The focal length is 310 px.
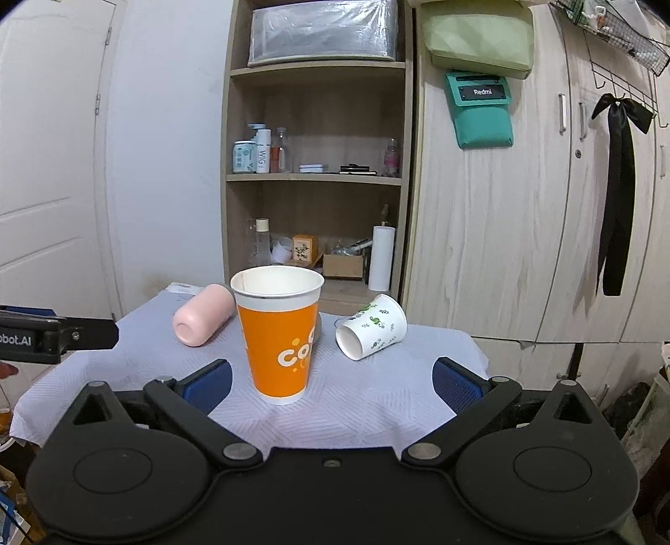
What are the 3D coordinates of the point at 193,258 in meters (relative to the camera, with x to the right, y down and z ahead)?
(-0.603, -0.140, 1.279)

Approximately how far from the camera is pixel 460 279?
0.694m

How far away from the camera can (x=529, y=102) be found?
1.676 ft

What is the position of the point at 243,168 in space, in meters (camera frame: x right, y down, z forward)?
(-0.233, -0.327, 0.770)

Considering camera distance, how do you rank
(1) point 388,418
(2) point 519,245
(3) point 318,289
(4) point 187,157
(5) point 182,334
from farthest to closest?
1. (4) point 187,157
2. (2) point 519,245
3. (5) point 182,334
4. (1) point 388,418
5. (3) point 318,289

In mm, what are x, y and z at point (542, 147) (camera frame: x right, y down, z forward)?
(490, -330, 544)

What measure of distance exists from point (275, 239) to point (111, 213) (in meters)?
0.928

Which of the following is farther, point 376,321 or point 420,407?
point 376,321

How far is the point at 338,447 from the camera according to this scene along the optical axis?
10.62 inches

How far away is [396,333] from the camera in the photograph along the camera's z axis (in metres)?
0.418

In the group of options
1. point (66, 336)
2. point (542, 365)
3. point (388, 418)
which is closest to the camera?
point (66, 336)

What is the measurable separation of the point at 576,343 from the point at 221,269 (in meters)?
1.338

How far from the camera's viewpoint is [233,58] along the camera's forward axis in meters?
0.644

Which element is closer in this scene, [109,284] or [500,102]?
[500,102]

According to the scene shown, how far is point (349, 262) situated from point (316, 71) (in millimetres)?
553

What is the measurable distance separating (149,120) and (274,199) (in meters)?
0.752

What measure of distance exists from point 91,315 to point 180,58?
4.141 feet

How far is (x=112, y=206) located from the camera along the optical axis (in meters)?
1.229

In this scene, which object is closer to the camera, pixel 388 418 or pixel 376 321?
pixel 388 418

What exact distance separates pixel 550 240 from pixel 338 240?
67.5cm

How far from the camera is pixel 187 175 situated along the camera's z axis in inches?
44.97

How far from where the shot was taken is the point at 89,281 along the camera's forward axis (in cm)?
117.2

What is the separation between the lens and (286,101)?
912mm
